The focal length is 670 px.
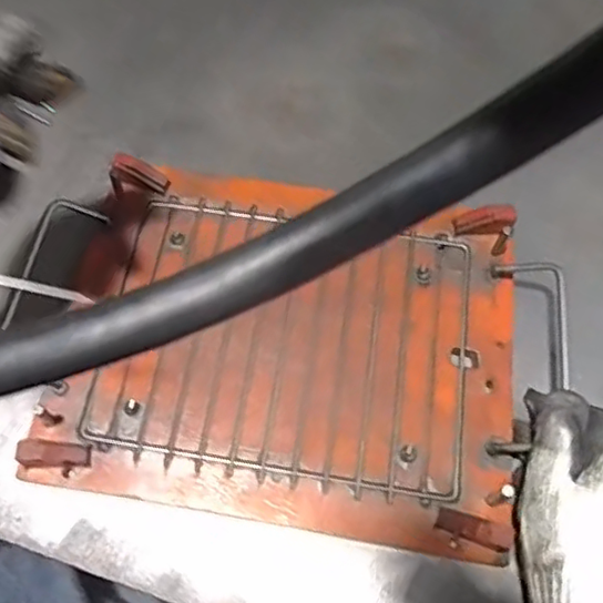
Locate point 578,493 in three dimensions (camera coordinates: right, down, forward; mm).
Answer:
(149, 103, 375)

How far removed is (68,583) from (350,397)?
269mm

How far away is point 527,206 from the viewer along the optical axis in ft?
1.73

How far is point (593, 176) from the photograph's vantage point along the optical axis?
550 mm

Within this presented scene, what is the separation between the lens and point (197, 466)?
0.43 m

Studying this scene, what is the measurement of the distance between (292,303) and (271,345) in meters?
0.03

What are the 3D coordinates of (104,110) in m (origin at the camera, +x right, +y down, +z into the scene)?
(-0.163, -0.159, 0.547)

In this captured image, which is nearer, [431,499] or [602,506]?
[602,506]

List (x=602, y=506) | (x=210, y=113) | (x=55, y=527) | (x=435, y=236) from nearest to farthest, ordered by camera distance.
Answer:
1. (x=602, y=506)
2. (x=55, y=527)
3. (x=435, y=236)
4. (x=210, y=113)

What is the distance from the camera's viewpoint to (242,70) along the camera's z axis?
22.26 inches

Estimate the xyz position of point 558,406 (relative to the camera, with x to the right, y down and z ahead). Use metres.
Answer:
(0.151, 0.061, 0.407)

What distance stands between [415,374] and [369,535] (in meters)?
0.11

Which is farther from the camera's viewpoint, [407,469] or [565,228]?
[565,228]

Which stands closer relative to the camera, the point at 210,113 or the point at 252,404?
the point at 252,404

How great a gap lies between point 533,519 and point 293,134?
1.096 ft

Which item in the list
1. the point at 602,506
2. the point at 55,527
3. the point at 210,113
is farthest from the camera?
the point at 210,113

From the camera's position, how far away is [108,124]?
1.781 ft

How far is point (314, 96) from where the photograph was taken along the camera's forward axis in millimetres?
562

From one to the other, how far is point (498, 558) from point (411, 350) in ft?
0.45

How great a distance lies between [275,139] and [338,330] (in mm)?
177

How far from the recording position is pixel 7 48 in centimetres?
31.6

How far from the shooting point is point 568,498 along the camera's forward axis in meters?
0.38

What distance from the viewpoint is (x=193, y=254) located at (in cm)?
49.2
